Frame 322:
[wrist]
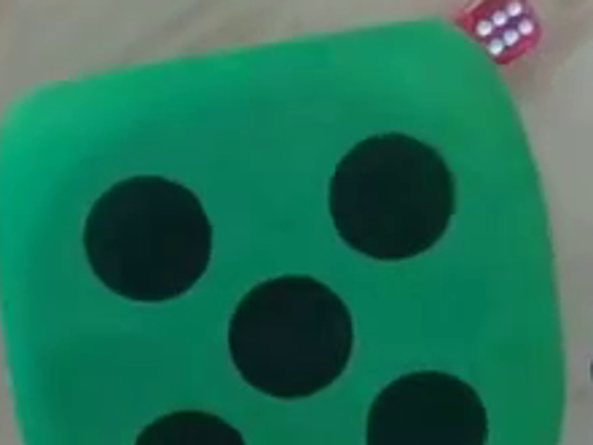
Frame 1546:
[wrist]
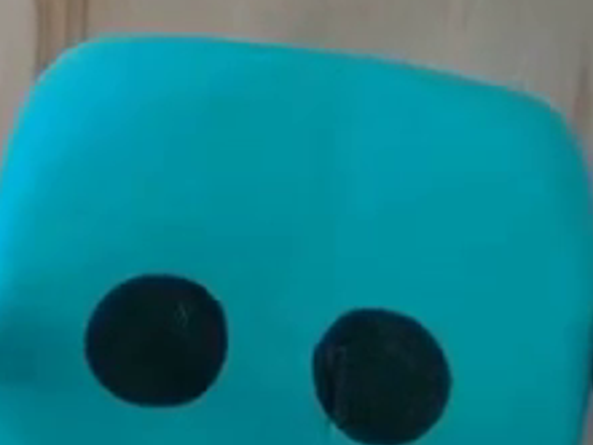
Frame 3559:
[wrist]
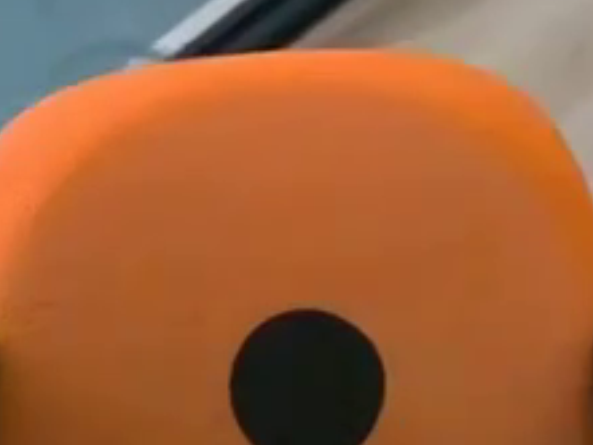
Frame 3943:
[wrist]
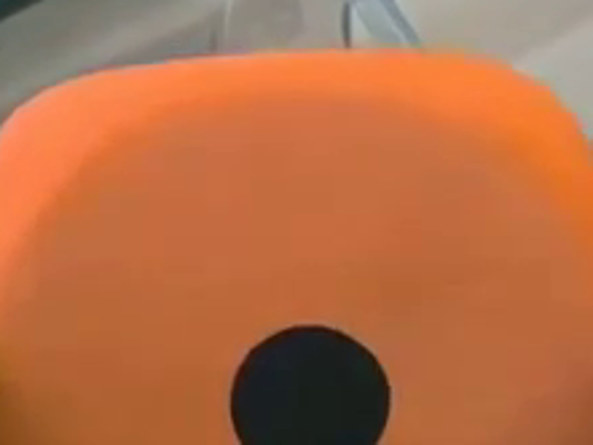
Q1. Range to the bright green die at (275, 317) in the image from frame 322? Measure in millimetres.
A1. 117 mm

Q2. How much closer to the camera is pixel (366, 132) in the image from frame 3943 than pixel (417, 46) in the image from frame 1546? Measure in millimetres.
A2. 90 mm

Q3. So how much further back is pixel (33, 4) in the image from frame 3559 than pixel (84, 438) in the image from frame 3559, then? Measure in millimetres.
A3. 1297 mm

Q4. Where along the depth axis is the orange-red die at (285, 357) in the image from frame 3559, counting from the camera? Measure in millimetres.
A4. 96 mm

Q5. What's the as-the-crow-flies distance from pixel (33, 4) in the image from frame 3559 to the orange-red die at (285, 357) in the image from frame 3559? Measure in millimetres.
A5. 1418 mm

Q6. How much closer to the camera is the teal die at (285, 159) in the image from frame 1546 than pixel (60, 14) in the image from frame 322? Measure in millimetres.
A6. 73 mm

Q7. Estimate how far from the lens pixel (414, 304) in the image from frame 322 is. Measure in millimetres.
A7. 119 mm

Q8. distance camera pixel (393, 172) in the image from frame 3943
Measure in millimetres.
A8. 97 mm

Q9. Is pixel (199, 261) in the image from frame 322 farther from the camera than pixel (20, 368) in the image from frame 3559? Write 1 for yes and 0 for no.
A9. 1

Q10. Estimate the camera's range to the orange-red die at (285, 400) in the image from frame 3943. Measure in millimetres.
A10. 95 mm

